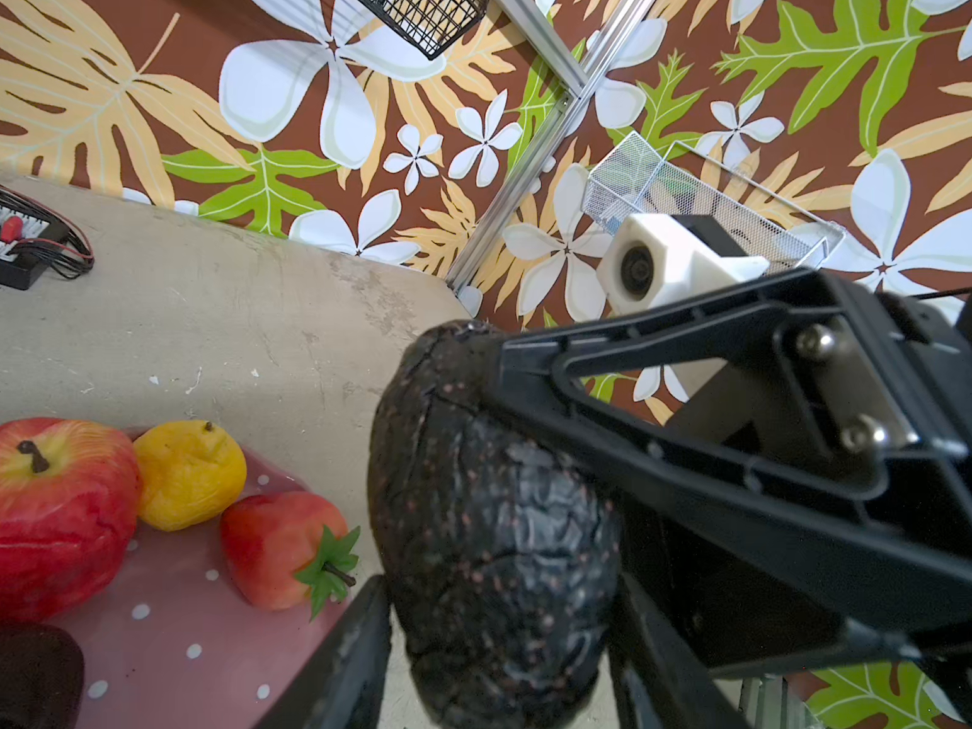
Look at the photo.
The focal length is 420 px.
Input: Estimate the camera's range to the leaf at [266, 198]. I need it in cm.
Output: 54.4 centimetres
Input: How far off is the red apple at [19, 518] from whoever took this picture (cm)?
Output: 15.5 centimetres
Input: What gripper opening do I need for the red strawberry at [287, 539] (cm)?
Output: 7.3 centimetres
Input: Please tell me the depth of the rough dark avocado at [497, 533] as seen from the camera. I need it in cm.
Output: 7.1 centimetres
